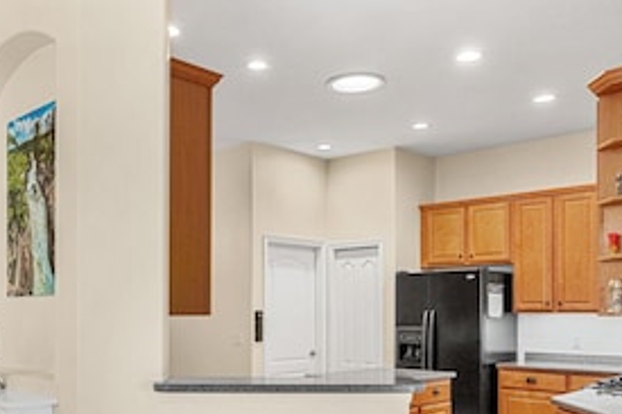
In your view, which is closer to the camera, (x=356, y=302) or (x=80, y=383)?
(x=80, y=383)

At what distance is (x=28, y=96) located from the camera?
11.1 feet

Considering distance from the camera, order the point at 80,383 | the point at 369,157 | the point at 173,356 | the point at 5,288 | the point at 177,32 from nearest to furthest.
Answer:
1. the point at 80,383
2. the point at 5,288
3. the point at 177,32
4. the point at 173,356
5. the point at 369,157

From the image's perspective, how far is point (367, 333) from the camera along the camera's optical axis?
673 cm

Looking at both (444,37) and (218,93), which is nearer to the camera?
(444,37)

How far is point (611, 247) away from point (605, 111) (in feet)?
2.56

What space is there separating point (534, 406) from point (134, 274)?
14.2ft

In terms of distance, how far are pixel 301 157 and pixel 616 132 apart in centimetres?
341

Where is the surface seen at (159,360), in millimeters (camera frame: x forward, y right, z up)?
(2605, -599, -609)

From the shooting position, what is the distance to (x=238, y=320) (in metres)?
6.23

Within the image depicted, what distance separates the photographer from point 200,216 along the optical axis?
128 inches

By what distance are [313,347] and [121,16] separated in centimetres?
472

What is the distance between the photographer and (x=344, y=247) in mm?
7018

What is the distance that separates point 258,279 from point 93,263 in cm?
372

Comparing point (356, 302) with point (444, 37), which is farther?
point (356, 302)

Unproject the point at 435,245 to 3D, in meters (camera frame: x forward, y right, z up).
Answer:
(6.82, 1.19, -0.41)

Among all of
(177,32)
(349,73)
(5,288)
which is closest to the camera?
(5,288)

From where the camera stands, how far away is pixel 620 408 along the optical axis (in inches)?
128

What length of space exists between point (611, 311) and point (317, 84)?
2.39 meters

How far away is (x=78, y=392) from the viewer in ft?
8.42

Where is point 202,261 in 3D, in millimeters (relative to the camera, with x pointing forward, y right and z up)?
(3229, -521, -268)

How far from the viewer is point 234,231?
634 cm

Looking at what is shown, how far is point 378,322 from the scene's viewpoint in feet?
21.8
